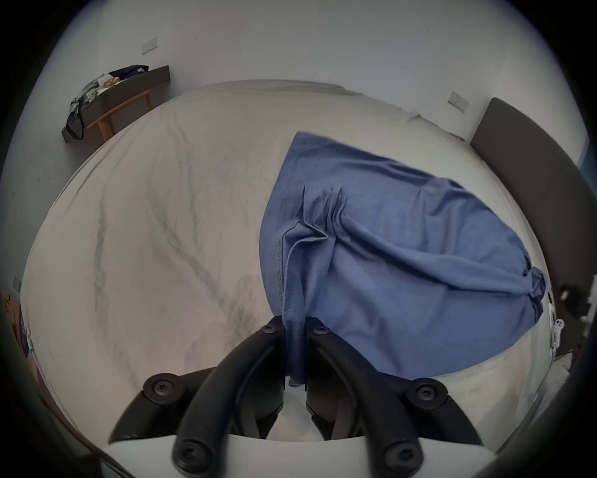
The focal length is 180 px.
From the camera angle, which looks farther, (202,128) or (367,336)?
(202,128)

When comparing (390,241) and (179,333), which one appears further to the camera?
(390,241)

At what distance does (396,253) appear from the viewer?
16.6 centimetres

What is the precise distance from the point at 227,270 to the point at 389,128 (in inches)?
22.99

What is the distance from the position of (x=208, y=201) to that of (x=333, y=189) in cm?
15.3

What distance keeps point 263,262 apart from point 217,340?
7.9 cm

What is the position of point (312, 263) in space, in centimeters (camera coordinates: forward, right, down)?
(15.7, 1.2, 2.1)

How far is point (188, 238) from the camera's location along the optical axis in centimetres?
16.2

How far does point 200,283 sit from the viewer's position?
0.455 ft

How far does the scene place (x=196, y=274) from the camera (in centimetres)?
14.3

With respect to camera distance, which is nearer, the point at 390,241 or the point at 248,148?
the point at 390,241

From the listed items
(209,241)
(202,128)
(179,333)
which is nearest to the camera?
(179,333)

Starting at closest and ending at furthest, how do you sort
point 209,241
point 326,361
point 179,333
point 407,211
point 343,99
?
point 326,361 < point 179,333 < point 209,241 < point 407,211 < point 343,99

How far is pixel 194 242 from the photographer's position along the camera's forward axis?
0.160 m

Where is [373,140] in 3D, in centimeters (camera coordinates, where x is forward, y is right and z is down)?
(34.6, 17.3, -23.2)

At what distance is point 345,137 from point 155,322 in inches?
16.88

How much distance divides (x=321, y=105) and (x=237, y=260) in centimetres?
56.4

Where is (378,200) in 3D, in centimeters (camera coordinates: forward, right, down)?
(21.8, 10.7, -5.4)

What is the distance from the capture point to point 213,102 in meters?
0.458

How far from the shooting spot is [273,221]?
184mm

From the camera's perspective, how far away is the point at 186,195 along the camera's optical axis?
0.195 meters

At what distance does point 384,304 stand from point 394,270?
0.042 m

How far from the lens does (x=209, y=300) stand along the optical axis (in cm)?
13.2
